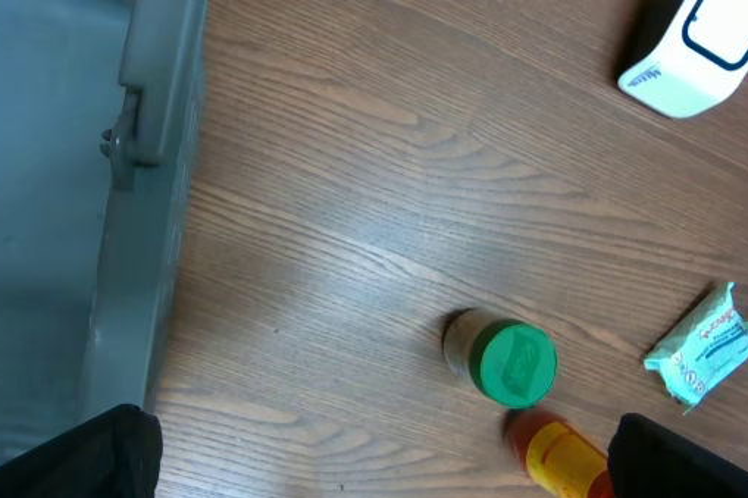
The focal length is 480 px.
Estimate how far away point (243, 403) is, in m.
0.405
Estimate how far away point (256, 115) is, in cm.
39.6
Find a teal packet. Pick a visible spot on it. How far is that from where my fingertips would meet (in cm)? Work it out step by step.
Where the fingertips would meet: at (376, 434), depth ≈ 9.5 cm
Teal packet: at (713, 340), depth ≈ 47.7 cm
Ahead = object depth - fingertip depth = 47.7 - 9.5 = 38.2 cm
Right of the fingertips ≈ 33.6 cm
Down from the fingertips ≈ 4.1 cm
Distance = √(ahead² + right² + down²) = √(38.2² + 33.6² + 4.1²) = 51.0 cm
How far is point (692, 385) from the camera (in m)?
0.477
